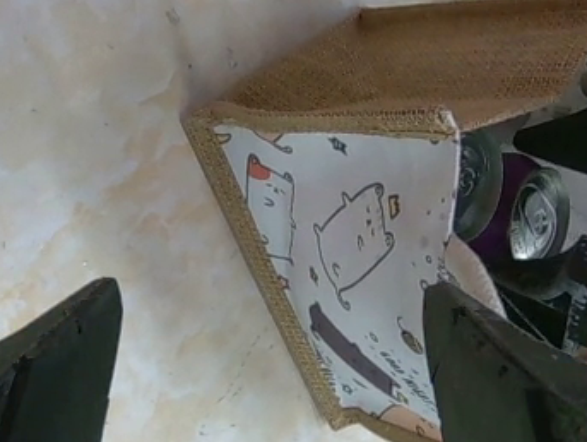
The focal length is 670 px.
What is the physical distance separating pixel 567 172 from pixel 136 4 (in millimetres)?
235

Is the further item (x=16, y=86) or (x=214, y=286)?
(x=214, y=286)

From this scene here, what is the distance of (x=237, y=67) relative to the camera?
1.131ft

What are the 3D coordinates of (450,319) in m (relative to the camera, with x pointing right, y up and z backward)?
(0.030, -0.019, -0.128)

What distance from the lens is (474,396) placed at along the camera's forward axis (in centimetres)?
11.3

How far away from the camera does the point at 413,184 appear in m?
0.23

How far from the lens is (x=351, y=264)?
0.932ft

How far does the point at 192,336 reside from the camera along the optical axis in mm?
350

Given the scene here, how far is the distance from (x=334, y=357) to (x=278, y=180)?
10.7 cm

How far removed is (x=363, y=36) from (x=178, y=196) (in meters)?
0.14

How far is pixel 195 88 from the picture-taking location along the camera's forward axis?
331 millimetres

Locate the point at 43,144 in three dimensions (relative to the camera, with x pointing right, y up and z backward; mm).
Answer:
(-109, 33, -287)

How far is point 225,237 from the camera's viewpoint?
35.4 cm

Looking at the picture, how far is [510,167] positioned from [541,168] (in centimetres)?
1.6

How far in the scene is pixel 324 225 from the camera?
293mm

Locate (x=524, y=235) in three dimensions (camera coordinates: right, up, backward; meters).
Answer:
(0.110, -0.007, -0.324)

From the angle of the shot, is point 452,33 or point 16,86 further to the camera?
point 452,33

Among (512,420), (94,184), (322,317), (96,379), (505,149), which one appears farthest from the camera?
(505,149)

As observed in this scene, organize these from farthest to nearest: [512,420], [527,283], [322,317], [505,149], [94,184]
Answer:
[505,149] > [322,317] > [94,184] > [527,283] > [512,420]

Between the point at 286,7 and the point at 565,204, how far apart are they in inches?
7.02

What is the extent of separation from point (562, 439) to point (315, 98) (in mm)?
262

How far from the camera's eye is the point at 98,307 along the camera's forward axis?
0.431ft

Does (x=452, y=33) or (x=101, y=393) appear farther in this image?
(x=452, y=33)
